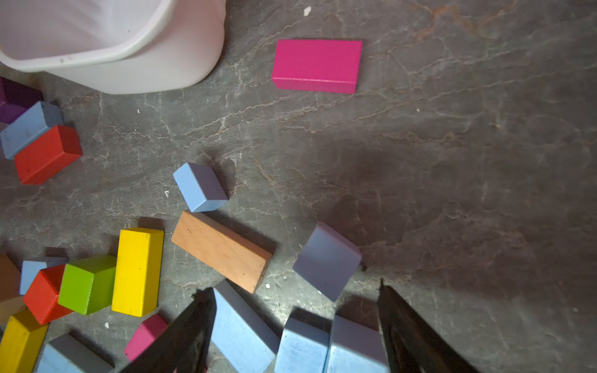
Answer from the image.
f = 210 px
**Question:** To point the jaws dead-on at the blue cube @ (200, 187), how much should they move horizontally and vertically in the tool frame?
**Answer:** Left: 7 cm, up: 2 cm.

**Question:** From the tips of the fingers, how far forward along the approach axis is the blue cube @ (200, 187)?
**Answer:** ~6 cm.

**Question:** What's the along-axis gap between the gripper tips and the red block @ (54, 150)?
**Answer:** ~12 cm.

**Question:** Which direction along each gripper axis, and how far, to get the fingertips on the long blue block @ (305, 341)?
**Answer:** Right: 1 cm, down: 6 cm, forward: 2 cm.

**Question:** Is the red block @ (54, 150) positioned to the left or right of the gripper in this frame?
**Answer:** Left.

